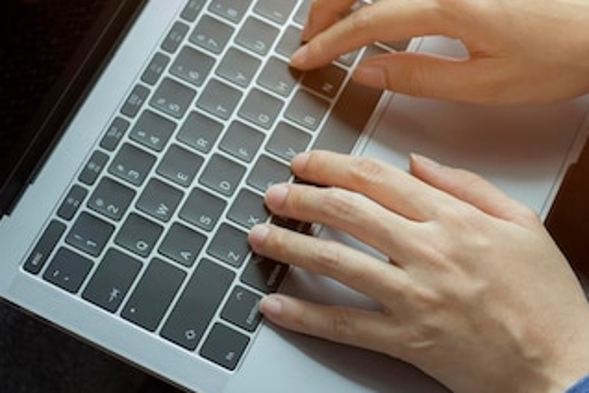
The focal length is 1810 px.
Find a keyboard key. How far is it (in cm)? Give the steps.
Location: (197, 304)
Edge pixels: (176, 343), (221, 266)
Span in the image = sqrt((221 - 176)^2 + (343 - 266)^2) = 89 px
Physical span ≈ 4.3 cm
Distance = focal length * physical span / span in the image = 1810 * 4.3 / 89 = 87.4 cm
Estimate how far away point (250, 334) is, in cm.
85.9
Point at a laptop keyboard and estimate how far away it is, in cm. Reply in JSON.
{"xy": [230, 106], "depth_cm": 91.3}
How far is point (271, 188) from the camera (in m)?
0.882
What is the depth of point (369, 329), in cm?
84.4
